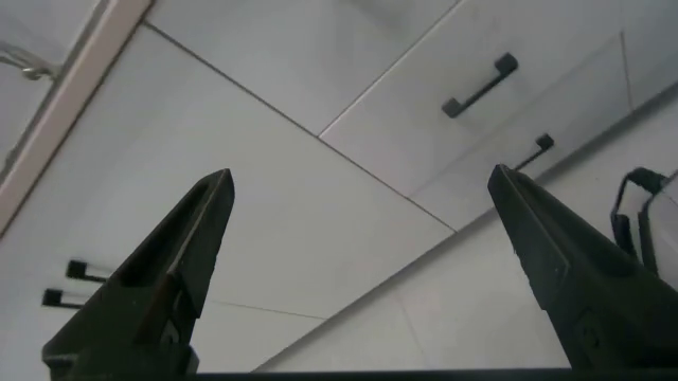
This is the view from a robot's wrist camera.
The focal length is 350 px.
<question>How much distance lies between the point at 447,350 and the point at 91,140, point to point in mm? Tell me briefly.</question>
<answer>Roughly 759 millimeters in a straight line.</answer>
<question>What's the depth to the point at 566,254 in mm? Tell me briefly.</question>
<answer>I'd say 82 millimeters.</answer>
<question>How far is the point at 203,209 to the point at 443,48 in mm? Tell me briefly.</question>
<answer>Around 391 millimeters.</answer>
